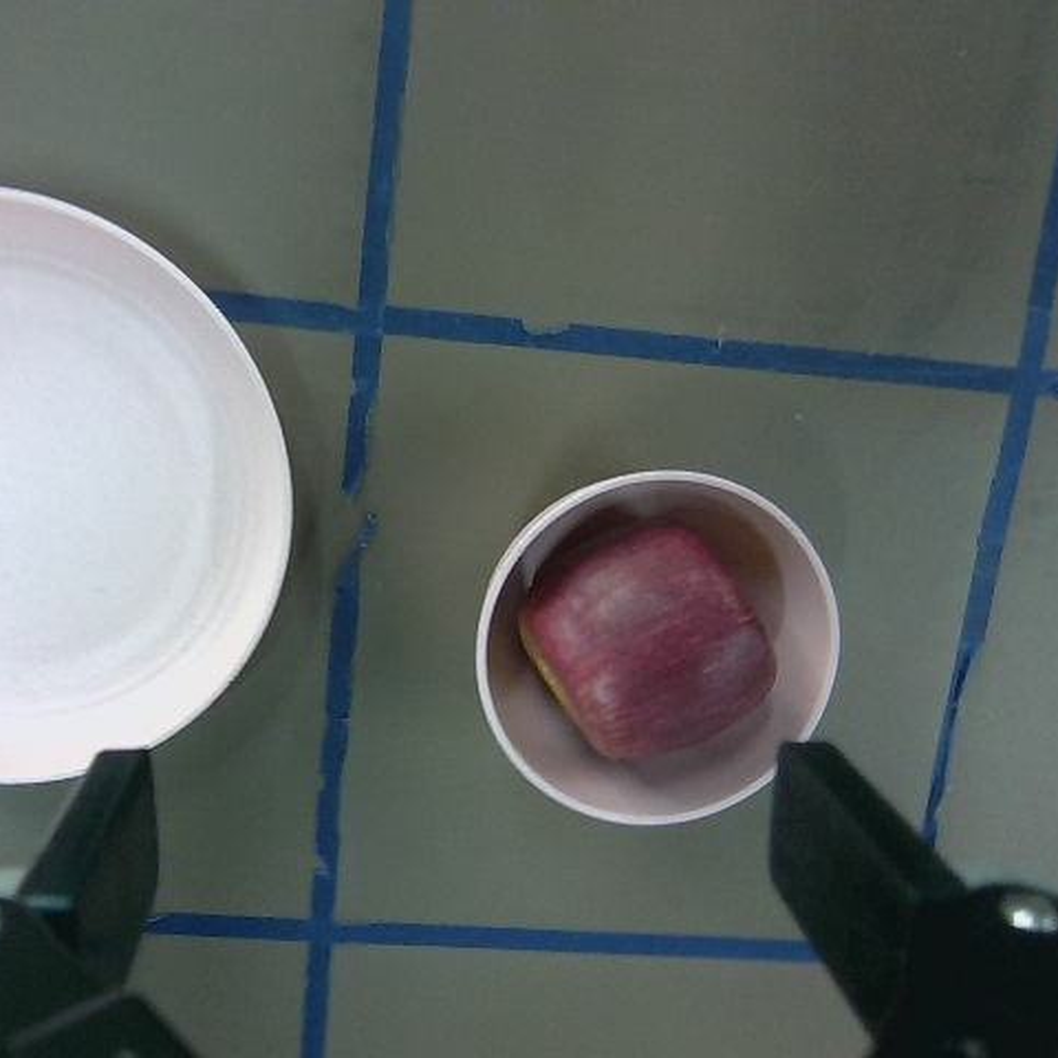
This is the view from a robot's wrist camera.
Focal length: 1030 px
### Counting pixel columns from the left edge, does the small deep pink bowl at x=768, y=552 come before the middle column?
no

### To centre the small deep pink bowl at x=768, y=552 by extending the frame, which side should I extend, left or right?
right

